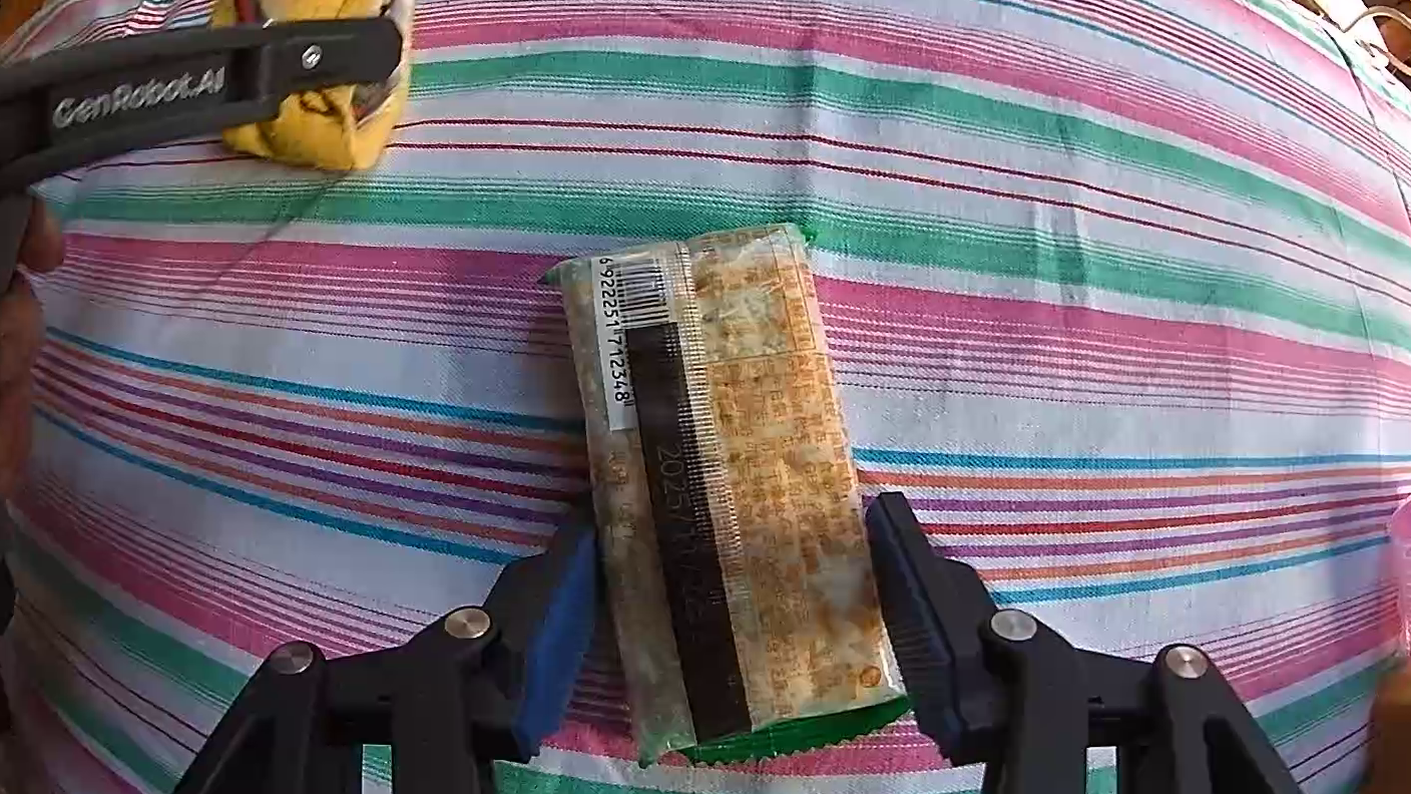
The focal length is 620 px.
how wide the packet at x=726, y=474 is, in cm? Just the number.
4.8
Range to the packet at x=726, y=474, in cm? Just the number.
10.8
